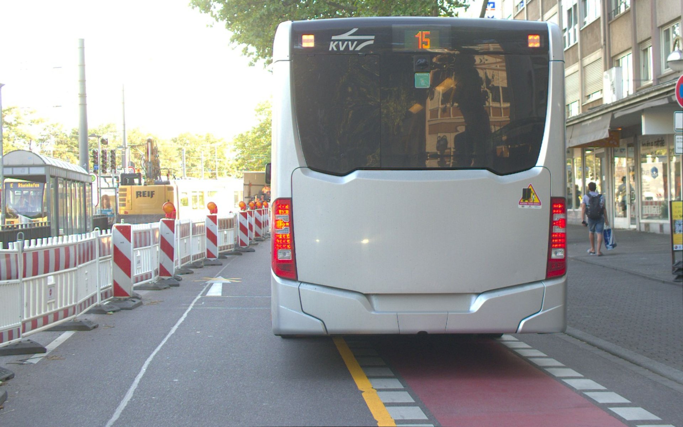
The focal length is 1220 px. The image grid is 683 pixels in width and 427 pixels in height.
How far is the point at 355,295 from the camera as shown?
32.3 feet

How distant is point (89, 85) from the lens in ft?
168

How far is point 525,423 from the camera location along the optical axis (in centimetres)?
834

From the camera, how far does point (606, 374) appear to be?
10688 mm

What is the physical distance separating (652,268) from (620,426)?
615 inches

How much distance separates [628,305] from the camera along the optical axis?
17.0 metres

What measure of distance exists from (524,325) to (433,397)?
42.0 inches

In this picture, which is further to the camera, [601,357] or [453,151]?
[601,357]

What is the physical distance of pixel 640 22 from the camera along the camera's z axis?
38118mm

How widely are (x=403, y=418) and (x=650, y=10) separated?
30.8 m

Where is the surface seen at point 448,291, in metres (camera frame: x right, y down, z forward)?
(0.88, 0.66, 9.88)

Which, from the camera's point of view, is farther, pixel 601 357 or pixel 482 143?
pixel 601 357

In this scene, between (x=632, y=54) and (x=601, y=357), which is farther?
(x=632, y=54)

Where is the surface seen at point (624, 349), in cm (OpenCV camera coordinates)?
(289, 141, 1231)

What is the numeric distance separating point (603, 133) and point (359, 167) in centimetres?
2472

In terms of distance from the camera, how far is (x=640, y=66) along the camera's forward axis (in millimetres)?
39180

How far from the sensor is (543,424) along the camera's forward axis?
8.28m

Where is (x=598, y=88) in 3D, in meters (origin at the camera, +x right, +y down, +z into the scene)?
(9.51, -4.39, 44.63)

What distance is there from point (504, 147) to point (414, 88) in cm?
87

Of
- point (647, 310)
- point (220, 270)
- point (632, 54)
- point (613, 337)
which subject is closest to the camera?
point (613, 337)

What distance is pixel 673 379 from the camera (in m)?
10.5

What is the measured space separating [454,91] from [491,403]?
98.3 inches

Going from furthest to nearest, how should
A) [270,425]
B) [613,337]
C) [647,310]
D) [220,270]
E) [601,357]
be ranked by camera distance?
[220,270] → [647,310] → [613,337] → [601,357] → [270,425]
